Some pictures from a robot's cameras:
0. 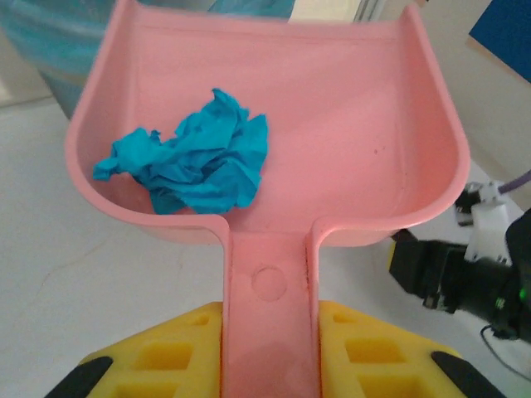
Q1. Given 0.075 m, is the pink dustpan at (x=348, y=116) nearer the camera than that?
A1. no

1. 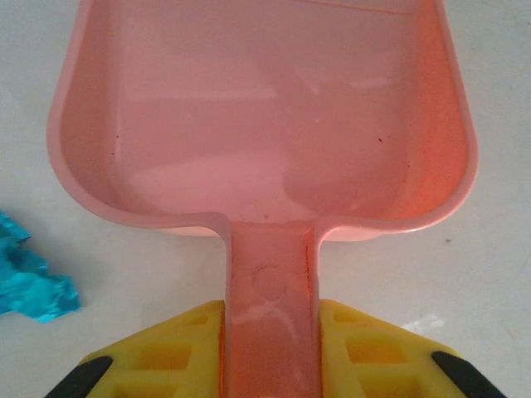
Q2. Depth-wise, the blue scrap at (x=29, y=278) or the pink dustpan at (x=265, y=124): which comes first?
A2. blue scrap

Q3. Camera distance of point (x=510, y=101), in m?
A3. 0.159

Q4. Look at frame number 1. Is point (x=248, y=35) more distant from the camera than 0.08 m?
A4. yes

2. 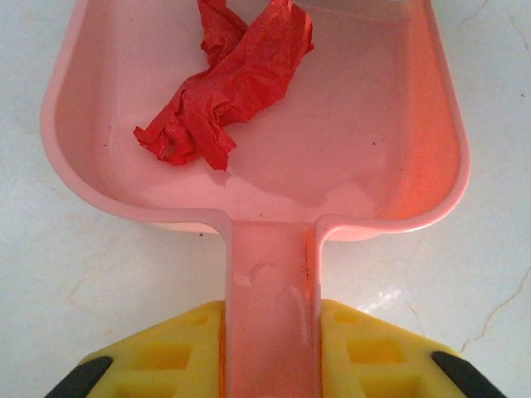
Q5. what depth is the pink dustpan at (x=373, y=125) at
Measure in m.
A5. 0.147

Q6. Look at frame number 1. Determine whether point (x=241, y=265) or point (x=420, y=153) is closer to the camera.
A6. point (x=241, y=265)

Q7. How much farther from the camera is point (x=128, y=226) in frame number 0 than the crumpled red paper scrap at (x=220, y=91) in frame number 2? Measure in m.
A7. 0.323

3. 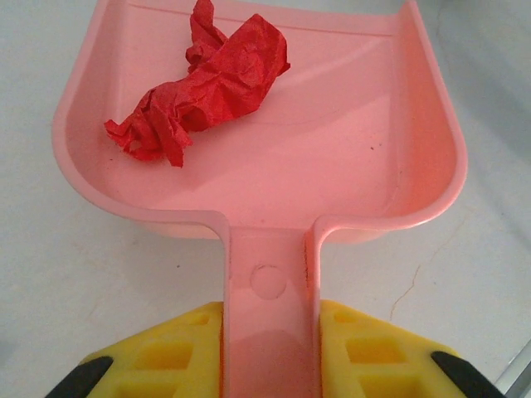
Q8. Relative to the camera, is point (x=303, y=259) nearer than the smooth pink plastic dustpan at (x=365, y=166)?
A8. yes

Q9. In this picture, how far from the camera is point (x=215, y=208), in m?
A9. 0.132

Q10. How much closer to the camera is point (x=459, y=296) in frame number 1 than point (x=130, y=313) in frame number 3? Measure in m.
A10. 0.029

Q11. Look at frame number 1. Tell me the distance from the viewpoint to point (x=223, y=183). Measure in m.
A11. 0.134

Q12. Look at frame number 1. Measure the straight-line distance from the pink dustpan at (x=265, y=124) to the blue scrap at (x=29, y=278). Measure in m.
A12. 0.099

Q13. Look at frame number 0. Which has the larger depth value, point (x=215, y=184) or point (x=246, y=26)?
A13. point (x=246, y=26)

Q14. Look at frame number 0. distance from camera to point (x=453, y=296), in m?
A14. 0.310

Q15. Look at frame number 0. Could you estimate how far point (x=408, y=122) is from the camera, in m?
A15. 0.146

